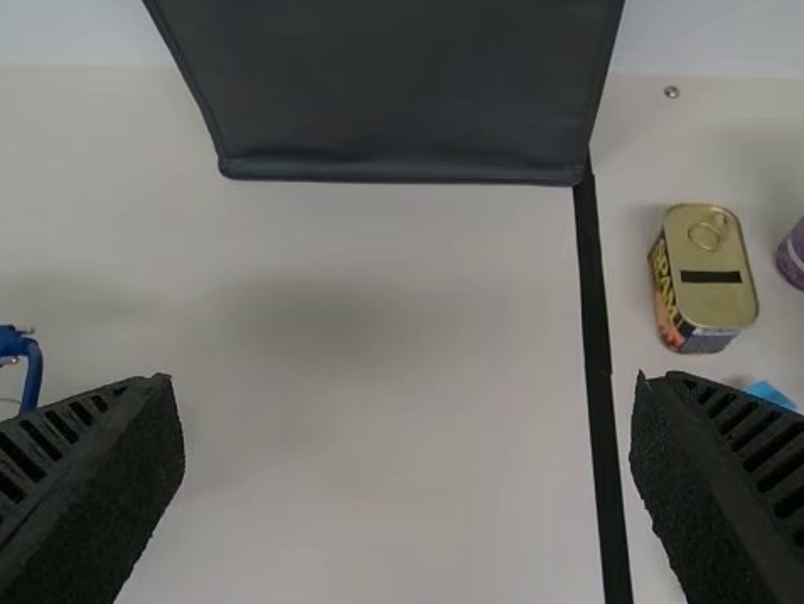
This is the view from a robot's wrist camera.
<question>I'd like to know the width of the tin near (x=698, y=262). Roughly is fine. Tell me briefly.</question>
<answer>About 6 centimeters across.</answer>
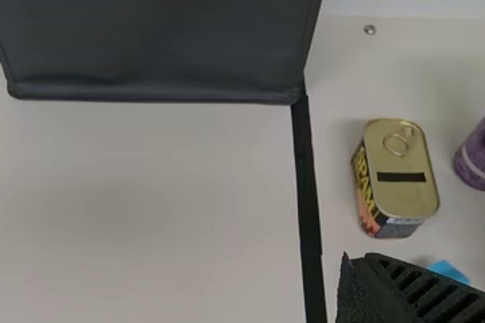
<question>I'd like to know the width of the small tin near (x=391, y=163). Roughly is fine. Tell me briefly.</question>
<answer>About 6 centimeters across.</answer>
